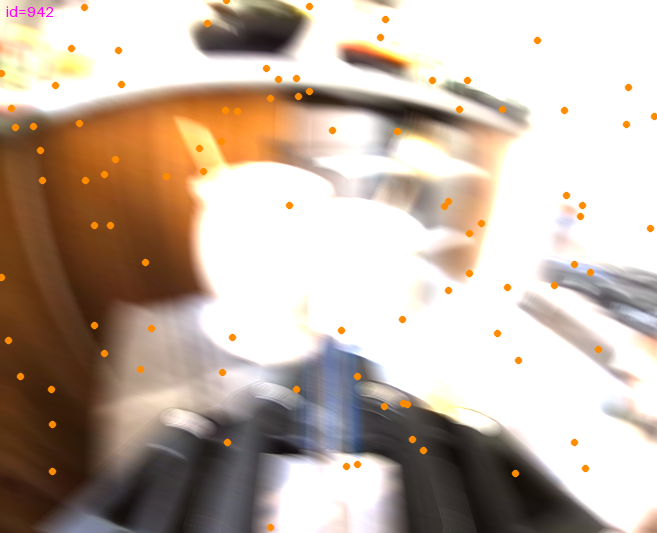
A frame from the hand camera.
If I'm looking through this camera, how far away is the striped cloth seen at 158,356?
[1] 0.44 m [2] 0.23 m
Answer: [2]
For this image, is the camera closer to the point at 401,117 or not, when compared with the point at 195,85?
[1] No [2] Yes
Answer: [1]
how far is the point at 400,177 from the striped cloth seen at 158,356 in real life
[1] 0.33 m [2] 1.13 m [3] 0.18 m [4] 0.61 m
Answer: [4]
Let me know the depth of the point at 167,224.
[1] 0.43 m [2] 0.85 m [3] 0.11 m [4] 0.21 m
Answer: [1]
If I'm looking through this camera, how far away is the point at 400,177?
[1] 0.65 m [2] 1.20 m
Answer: [1]
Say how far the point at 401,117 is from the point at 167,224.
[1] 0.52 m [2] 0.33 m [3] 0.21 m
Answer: [1]
